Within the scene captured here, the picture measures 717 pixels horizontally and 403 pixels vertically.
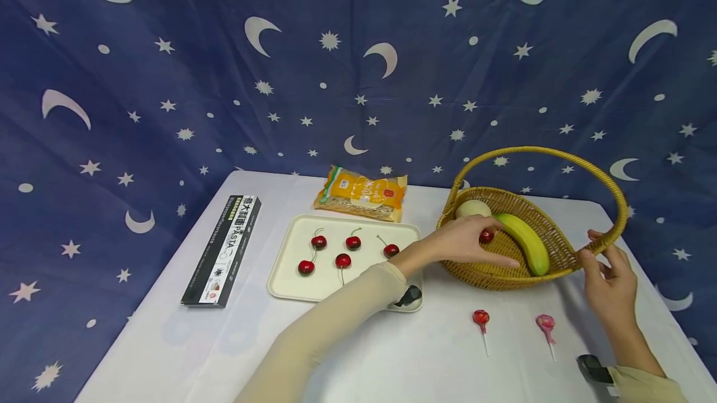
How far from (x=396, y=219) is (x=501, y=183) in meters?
0.312

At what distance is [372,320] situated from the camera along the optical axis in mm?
482

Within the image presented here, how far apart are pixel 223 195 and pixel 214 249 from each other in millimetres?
195

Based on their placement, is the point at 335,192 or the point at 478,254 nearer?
the point at 478,254

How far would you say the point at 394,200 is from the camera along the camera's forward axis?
0.660m

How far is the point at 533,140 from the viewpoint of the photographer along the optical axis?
1.941 ft

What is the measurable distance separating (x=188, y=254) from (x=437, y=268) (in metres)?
0.522

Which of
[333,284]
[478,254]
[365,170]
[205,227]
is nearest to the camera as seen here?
[478,254]

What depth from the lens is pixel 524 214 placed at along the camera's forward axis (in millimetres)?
611

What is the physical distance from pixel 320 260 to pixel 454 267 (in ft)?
0.899

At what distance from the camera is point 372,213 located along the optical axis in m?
0.647

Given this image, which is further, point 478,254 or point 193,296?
point 193,296

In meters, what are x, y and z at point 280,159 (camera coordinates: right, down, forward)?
(-0.210, -0.126, 0.716)

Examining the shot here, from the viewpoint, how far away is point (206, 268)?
0.515m

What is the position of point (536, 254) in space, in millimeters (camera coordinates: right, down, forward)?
(365, 119, 549)

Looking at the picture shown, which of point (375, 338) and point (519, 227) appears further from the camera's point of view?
point (519, 227)

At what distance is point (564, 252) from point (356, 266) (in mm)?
413

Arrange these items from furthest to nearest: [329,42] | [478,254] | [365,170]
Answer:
[365,170]
[329,42]
[478,254]

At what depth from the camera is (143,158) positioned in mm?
523

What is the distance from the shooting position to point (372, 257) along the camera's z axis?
0.576 meters

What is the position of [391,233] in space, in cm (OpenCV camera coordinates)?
(7.5, 8.0, 61.3)

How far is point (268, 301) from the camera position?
0.506 m

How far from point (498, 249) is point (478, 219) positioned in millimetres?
186
